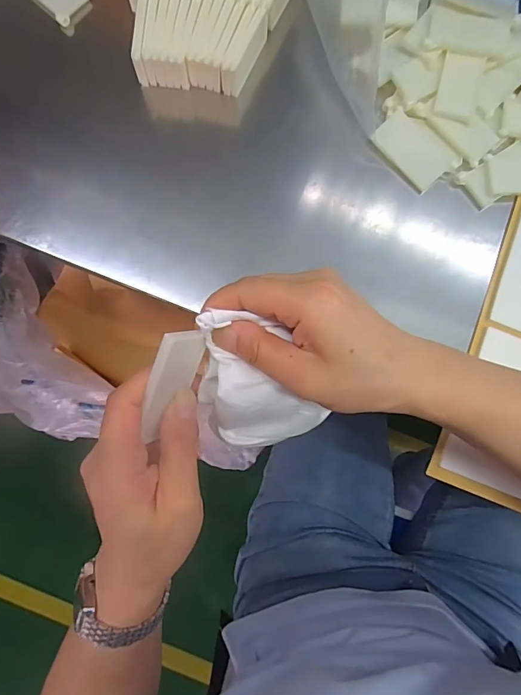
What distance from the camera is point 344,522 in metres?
0.505

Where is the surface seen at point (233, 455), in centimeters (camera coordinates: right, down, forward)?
(-5.5, 22.2, 84.7)

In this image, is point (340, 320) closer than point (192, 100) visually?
Yes

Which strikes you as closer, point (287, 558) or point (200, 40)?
point (200, 40)

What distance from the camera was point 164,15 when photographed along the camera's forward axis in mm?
372

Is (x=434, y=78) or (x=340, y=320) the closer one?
(x=340, y=320)

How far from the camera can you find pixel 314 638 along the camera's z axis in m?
0.393

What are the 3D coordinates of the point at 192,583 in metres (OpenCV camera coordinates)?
(-0.172, 0.600, 1.057)

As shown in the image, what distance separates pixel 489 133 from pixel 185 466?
0.405 metres

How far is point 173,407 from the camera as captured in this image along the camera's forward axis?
0.813ft

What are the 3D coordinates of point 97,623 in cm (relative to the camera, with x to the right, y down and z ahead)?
(-10.0, 17.0, 25.7)

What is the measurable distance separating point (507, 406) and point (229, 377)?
15.8cm

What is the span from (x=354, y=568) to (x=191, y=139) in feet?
2.575

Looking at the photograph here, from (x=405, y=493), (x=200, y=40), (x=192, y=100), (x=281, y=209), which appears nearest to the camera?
(x=200, y=40)

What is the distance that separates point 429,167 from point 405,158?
0.079ft

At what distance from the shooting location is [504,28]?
1.268 ft

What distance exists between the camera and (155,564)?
0.236 m

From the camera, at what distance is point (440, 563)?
1.663ft

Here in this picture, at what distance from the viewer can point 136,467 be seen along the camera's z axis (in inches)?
8.82

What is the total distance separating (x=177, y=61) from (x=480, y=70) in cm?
28.1

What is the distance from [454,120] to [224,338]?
1.065ft

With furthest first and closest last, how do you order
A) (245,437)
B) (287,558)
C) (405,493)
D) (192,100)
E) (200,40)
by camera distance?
(405,493), (287,558), (192,100), (200,40), (245,437)

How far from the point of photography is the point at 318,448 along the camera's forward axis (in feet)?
1.702
